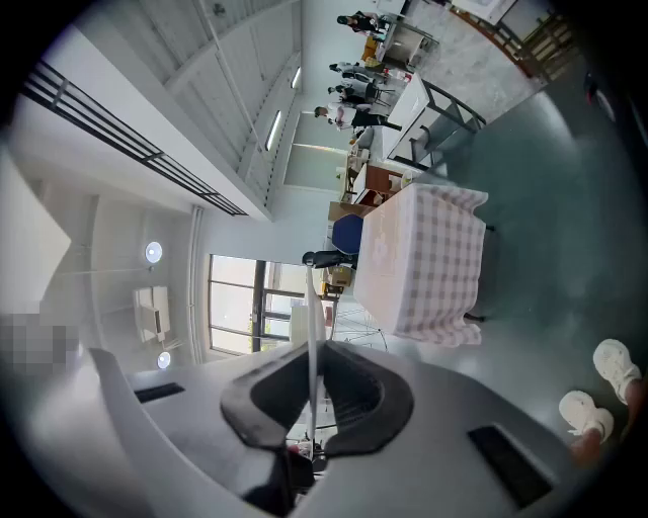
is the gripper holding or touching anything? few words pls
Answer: nothing clearly visible
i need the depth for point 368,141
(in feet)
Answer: 12.7 feet.
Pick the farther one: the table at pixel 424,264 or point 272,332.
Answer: Point 272,332.
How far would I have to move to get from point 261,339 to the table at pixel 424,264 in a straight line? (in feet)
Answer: 17.1 feet.
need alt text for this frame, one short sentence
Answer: A sideways fisheye view from a gripper shows a large room with a checked tablecloth on a table and people in the background.
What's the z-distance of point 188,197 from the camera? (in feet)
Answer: 9.8 feet.
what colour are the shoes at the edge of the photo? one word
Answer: White
